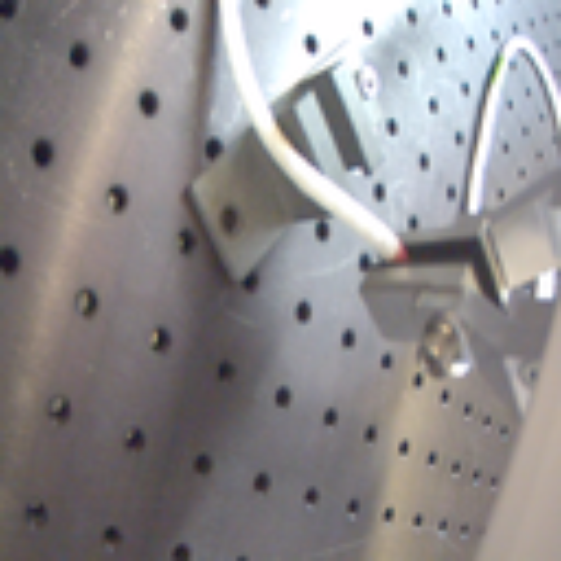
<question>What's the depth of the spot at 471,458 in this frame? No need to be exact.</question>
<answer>It's 24 cm away.</answer>
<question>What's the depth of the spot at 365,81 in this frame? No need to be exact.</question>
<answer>It's 17 cm away.</answer>
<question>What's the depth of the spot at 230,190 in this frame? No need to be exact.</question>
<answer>It's 14 cm away.</answer>
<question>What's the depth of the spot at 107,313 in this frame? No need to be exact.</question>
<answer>It's 12 cm away.</answer>
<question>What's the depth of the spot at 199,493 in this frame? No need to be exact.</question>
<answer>It's 14 cm away.</answer>
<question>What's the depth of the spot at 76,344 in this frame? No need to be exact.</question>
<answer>It's 12 cm away.</answer>
